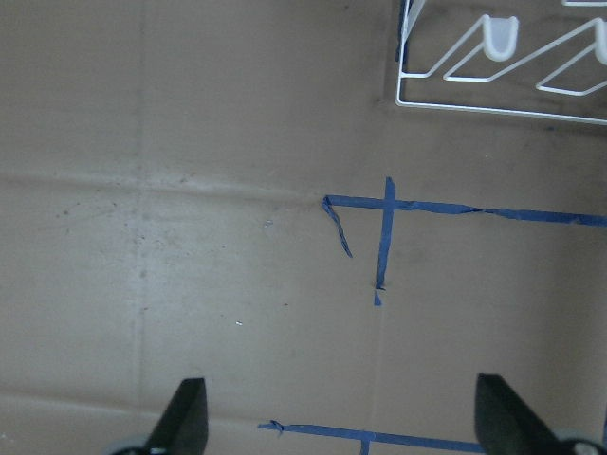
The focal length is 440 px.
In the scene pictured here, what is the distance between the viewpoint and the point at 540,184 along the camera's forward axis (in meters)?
0.422

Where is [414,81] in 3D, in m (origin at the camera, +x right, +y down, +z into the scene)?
(0.104, -0.139, 0.419)

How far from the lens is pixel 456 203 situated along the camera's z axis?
1.408ft

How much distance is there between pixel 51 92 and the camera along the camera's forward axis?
1.460 ft

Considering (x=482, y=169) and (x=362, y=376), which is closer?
(x=482, y=169)

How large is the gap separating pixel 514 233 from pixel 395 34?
22.3 cm

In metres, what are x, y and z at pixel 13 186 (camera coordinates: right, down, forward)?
(-0.304, -0.043, 0.458)

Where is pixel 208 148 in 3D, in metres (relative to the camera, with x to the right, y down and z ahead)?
(-0.097, -0.079, 0.440)

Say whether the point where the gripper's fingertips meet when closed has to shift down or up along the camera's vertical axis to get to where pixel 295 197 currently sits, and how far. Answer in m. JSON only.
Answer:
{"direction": "up", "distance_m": 0.087}

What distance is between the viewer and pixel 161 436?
0.365ft

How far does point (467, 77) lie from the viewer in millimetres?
415

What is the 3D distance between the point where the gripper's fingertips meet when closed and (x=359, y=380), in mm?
313

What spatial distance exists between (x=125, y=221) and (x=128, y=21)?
19.8 cm

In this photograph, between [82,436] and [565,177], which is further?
[82,436]

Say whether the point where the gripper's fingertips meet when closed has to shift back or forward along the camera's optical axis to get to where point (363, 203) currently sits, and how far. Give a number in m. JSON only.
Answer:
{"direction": "forward", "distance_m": 0.275}

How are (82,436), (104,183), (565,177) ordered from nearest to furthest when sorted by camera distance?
(565,177)
(104,183)
(82,436)

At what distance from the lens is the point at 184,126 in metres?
0.440

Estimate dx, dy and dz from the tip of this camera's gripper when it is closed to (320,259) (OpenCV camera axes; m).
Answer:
(0.003, -0.026, 0.284)

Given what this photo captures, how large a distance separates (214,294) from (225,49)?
0.244 meters

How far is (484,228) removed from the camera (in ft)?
1.410

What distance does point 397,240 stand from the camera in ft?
1.433

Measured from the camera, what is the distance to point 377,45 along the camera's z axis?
1.376 ft

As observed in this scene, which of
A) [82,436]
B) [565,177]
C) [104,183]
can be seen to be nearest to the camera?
[565,177]

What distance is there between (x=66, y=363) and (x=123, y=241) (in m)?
0.151

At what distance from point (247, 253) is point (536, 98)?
0.316 m

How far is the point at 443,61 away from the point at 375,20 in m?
0.084
